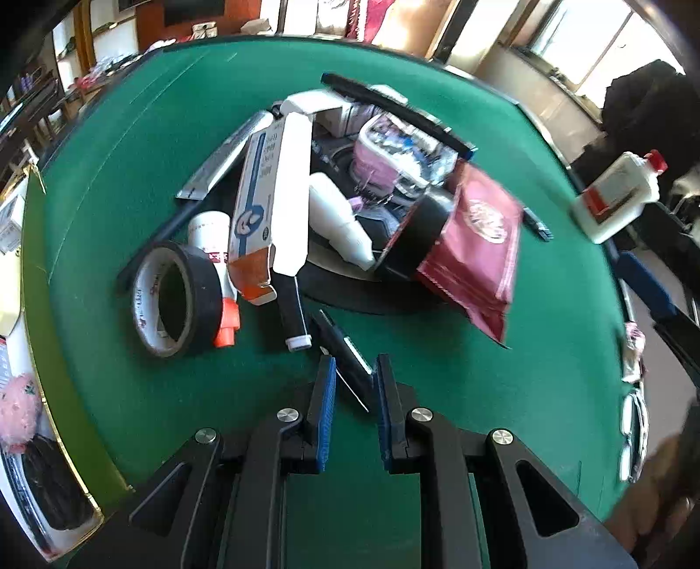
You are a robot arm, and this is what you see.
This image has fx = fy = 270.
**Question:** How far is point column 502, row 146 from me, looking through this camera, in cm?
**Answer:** 29.3 cm

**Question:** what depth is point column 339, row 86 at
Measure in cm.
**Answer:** 17.9 cm

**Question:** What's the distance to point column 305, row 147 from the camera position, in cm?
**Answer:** 14.7 cm

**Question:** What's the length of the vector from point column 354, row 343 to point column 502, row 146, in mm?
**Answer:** 351 mm

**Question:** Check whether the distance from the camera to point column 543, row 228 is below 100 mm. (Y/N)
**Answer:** N

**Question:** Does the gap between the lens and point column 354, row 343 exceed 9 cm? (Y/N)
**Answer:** Y

